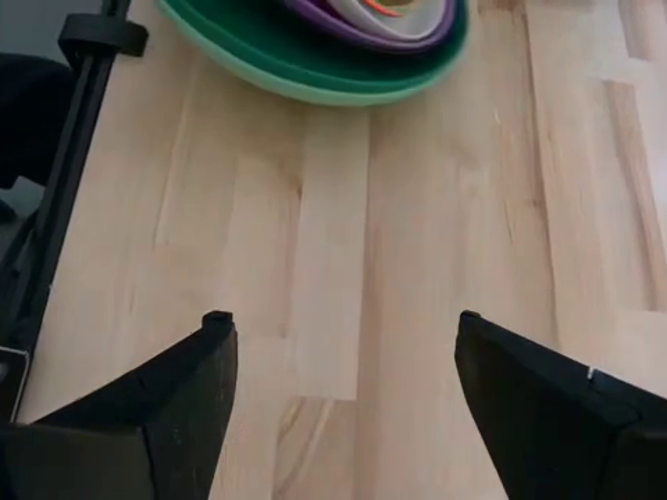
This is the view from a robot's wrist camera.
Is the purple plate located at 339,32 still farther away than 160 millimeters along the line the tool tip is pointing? yes
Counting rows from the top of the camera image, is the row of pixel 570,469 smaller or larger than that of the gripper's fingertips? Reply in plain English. The row number is larger for pixel 570,469.
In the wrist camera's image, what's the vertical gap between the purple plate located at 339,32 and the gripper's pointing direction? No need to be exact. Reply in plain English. Go 88 millimeters up.
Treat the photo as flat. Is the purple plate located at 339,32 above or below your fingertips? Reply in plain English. The purple plate located at 339,32 appears above the fingertips in the photo.
